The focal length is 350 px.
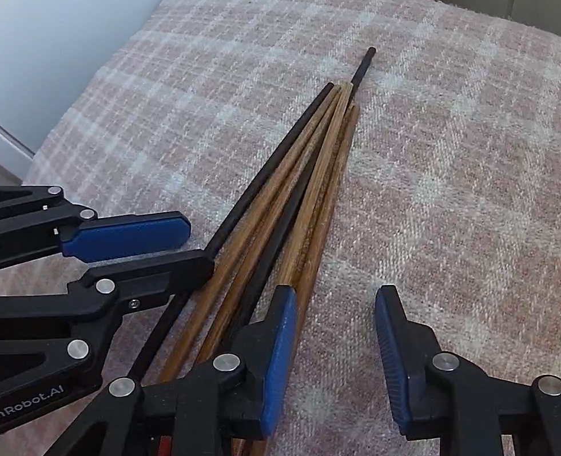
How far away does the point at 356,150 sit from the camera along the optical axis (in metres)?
0.150

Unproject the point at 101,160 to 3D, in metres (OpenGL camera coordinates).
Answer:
(-0.122, 0.043, -0.213)

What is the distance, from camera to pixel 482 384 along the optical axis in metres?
0.064

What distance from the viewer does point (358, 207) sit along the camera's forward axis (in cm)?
14.0

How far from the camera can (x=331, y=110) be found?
16.1cm

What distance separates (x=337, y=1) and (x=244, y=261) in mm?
179

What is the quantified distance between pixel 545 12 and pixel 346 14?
0.245m

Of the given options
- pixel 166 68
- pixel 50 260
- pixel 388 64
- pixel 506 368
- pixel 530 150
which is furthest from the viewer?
pixel 166 68

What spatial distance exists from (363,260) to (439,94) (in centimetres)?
8.8

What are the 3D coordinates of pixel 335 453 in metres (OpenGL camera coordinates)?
(0.016, -0.082, -0.108)

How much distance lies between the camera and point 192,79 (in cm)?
21.1

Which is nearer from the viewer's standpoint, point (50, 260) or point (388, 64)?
point (388, 64)

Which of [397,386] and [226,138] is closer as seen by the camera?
[397,386]

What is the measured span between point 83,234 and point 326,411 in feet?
0.372

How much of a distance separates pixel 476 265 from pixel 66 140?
29.3cm

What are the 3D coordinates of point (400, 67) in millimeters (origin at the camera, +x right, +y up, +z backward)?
(60, 82, -160)

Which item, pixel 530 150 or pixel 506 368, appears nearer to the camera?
pixel 506 368

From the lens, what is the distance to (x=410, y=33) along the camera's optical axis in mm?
167

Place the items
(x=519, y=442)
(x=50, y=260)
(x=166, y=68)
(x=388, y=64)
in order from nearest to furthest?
1. (x=519, y=442)
2. (x=388, y=64)
3. (x=50, y=260)
4. (x=166, y=68)

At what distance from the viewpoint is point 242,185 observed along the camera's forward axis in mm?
164

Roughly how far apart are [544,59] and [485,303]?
0.451 ft

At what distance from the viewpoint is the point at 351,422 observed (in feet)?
0.362

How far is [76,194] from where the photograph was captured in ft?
0.689
